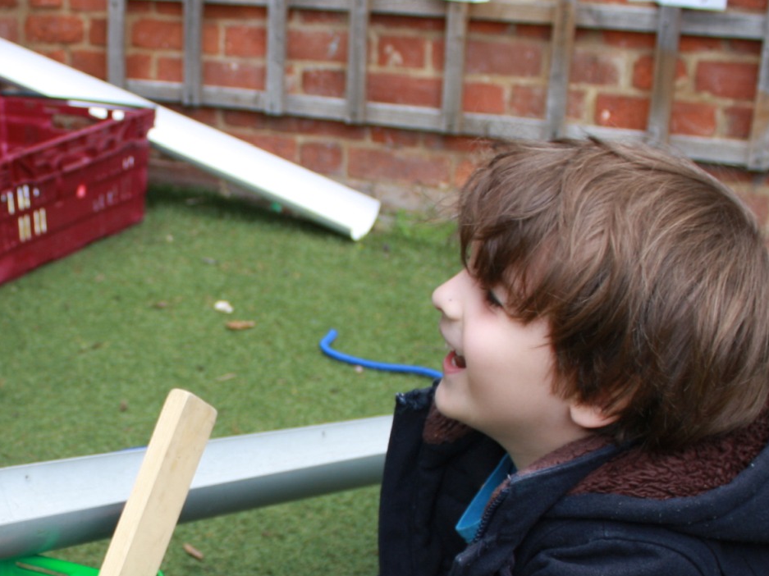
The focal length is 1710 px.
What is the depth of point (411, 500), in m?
1.537
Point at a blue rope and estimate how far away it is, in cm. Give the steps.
Position in the image: (372, 363)
Edge pixels: (320, 345), (437, 377)
Size in the image = √((437 - 320)² + (377 - 345)²) = 121 px
Real size ≈ 18.1 cm
Depth = focal length × real size / size in the image = 1710 × 18.1 / 121 = 255.8 cm
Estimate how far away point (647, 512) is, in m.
1.360
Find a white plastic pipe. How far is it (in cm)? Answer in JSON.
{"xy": [107, 483], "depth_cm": 166.4}
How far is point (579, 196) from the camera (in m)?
1.378
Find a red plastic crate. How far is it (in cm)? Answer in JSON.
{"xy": [14, 187], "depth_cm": 270.1}
